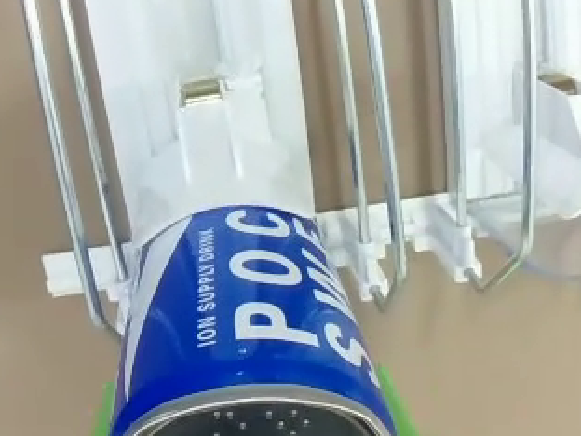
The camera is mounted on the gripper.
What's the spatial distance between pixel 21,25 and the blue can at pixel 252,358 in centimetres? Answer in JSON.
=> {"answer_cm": 15.4}
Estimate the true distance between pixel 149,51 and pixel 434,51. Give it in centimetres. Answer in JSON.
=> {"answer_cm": 9.7}
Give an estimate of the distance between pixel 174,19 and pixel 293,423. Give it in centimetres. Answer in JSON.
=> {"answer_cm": 14.5}
